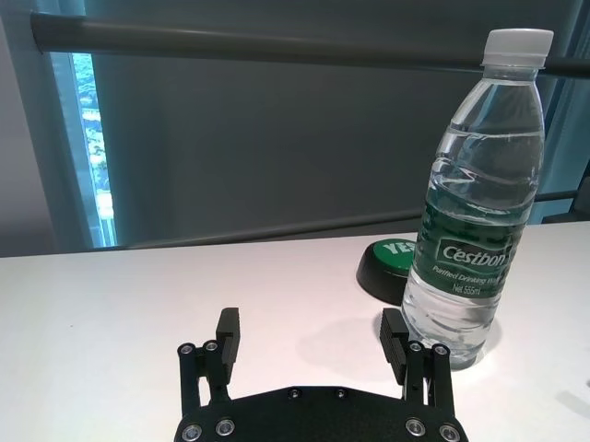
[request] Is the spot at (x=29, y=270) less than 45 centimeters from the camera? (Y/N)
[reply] Y
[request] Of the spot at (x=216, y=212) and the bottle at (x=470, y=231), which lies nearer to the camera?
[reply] the bottle at (x=470, y=231)
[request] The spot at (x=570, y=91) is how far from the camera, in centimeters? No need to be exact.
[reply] 109 centimeters
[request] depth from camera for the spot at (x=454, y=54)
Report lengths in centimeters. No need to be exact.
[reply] 75 centimeters
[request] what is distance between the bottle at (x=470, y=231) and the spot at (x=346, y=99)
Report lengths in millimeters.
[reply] 692 millimeters
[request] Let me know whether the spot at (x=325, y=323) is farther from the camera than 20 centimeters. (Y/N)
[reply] Y
